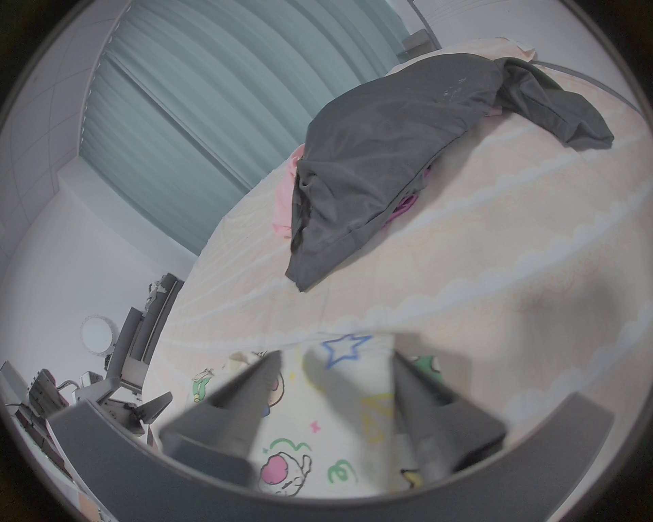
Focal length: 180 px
> I'm trying to figure out if pixel <412, 284> or pixel <438, 331> is closer to the camera. Which? Tell me briefly.
That would be pixel <438, 331>.
> In this image, which is closer: pixel <385, 278> or pixel <244, 184>? Tell me briefly.
Closer: pixel <385, 278>
> how far behind pixel <355, 323>, depth-wise, is pixel <193, 354>? Tell me briefly.
About 16.4 centimetres.
> Estimate, in the real 3D scene, the distance from pixel <244, 184> to pixel <385, 278>. Tell me briefly.
169.4 centimetres or so.
> What's the camera depth reading for pixel <361, 179>? Tell me briefly.
It's roughly 14.2 centimetres from the lens.
> For the log: distance between pixel <355, 323> and pixel <412, 284>? Tell me briefly.
About 5.3 centimetres, straight-line.
> Tell me how far it is between pixel <438, 331> and pixel <193, 354>. Tell me briefly.
My estimate is 44.2 centimetres.
